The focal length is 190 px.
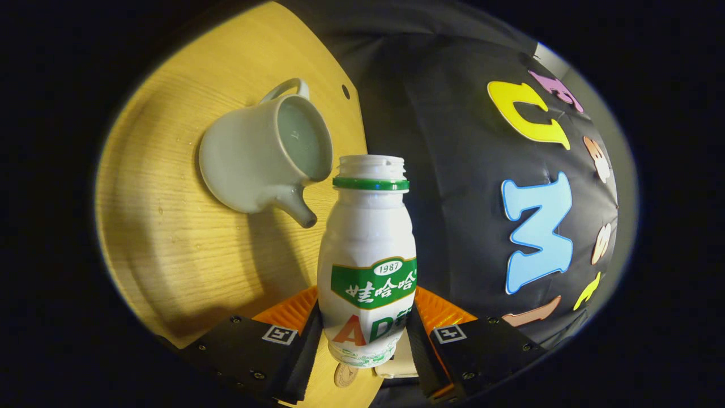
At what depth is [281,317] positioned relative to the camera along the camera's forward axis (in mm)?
81

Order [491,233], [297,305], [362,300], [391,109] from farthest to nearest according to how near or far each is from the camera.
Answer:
1. [391,109]
2. [491,233]
3. [297,305]
4. [362,300]

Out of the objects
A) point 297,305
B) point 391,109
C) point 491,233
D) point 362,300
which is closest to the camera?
point 362,300

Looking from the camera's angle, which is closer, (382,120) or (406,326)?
(406,326)

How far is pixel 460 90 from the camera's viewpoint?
0.376 metres

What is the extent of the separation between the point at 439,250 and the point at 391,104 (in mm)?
491

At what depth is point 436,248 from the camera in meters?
0.413

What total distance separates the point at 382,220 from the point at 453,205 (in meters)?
0.379

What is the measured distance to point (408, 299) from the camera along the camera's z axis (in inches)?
3.61

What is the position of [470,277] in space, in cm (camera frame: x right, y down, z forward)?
(27.9, 20.3, 37.5)

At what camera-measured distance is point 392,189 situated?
0.082 meters

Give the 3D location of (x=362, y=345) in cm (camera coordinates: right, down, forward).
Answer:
(0.0, 10.0, 8.4)

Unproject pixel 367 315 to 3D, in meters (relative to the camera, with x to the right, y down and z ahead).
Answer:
(0.002, 0.064, 0.079)

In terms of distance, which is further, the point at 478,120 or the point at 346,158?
the point at 478,120

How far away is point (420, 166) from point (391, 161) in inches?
15.13

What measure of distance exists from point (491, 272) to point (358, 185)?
0.476m

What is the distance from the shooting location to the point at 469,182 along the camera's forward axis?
381mm

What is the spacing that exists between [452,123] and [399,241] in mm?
473

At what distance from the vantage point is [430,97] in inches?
16.32

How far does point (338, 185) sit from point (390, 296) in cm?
6.9

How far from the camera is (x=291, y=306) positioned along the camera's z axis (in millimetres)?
96

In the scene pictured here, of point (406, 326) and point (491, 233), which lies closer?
point (406, 326)

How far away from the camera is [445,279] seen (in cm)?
40.2
